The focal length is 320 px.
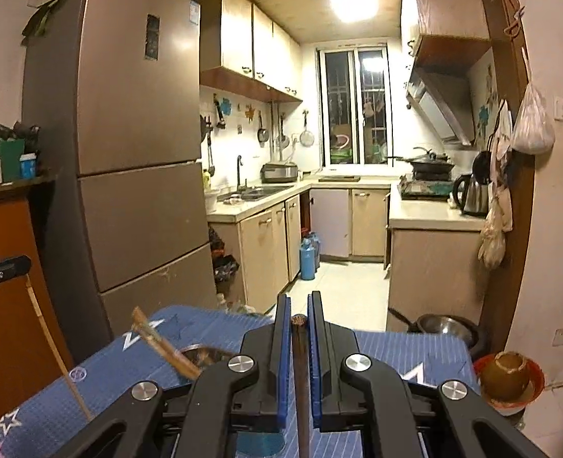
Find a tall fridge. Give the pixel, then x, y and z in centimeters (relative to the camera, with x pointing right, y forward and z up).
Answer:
[130,177], at (-47.7, 90.2, 15.7)

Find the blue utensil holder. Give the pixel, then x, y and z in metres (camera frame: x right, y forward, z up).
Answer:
(261, 443), at (-0.031, 0.352, -0.289)

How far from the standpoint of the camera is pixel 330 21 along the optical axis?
2.405m

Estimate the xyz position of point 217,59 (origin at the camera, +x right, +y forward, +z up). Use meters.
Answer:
(-0.396, 1.684, 1.017)

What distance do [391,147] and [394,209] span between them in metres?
1.822

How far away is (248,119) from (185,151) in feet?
6.144

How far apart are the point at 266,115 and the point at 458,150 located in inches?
77.46

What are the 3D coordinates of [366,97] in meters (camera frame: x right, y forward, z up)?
(0.905, 3.115, 1.420)

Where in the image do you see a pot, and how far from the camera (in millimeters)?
(505,377), 866 millimeters

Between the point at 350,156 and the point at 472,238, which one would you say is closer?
the point at 472,238

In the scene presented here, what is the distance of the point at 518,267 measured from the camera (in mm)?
992

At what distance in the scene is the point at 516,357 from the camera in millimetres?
915

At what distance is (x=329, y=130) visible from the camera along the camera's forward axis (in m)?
3.331

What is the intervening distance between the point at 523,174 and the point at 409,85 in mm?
1597

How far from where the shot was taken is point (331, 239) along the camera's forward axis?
3.029m

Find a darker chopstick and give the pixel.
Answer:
(303,413)

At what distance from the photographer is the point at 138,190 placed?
939mm

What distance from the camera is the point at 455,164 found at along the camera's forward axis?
82.13 inches

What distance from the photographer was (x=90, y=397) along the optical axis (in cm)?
45.3

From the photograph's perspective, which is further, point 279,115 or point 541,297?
point 279,115

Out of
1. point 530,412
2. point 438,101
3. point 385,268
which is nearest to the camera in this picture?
point 530,412
